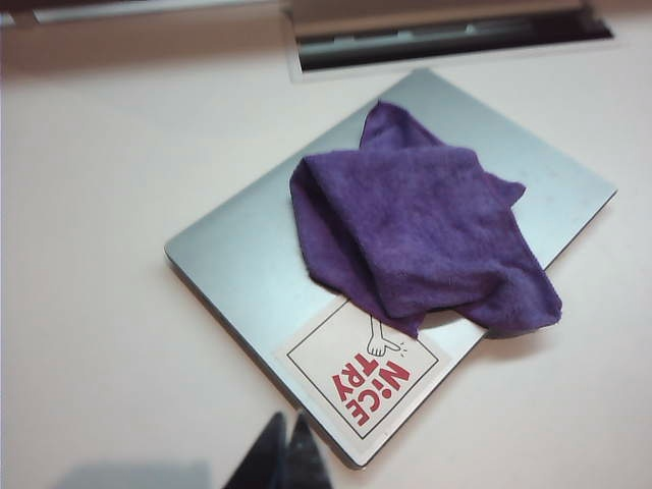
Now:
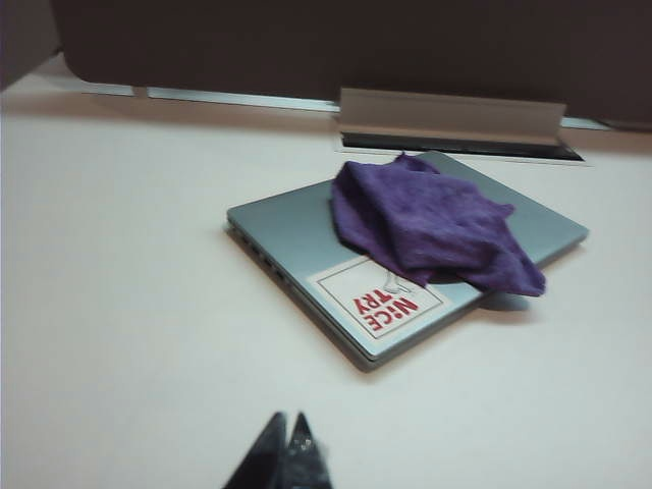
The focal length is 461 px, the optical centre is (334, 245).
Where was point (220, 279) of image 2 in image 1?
[174, 352]
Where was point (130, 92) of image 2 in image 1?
[10, 19]
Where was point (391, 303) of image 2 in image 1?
[377, 373]
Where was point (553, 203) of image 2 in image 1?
[574, 128]
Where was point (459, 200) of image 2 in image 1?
[455, 183]
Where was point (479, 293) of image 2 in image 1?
[481, 334]
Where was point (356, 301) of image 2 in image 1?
[335, 378]
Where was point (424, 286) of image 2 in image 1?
[415, 337]
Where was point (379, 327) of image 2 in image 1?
[365, 418]
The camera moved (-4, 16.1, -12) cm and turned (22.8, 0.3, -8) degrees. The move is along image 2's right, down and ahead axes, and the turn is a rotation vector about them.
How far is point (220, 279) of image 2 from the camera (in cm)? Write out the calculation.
Same point in image 1: (174, 352)
Lens distortion: small
Corrected for the turn = (174, 352) rotated by (-22.8, -0.3, 8) degrees = (110, 547)
Parallax in y = 547 - 279 = 268 px
Pixels from centre = 547 - 245 = 302 px
Depth = (focal length · move down - pixels from centre · move ahead) / parallax = (461 · 16.1 - 302 · (-12)) / 268 = (7422.1 - (-3624)) / 268 = 11046.1 / 268 = 41.2 cm
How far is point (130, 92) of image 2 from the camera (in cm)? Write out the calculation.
Same point in image 1: (10, 19)
Lens distortion: small
Corrected for the turn = (10, 19) rotated by (-22.8, -0.3, 8) degrees = (63, 181)
Parallax in y = 181 - 92 = 89 px
Pixels from centre = 181 - 245 = -64 px
Depth = (focal length · move down - pixels from centre · move ahead) / parallax = (461 · 16.1 - (-64) · (-12)) / 89 = (7422.1 - 768) / 89 = 6654.1 / 89 = 74.8 cm
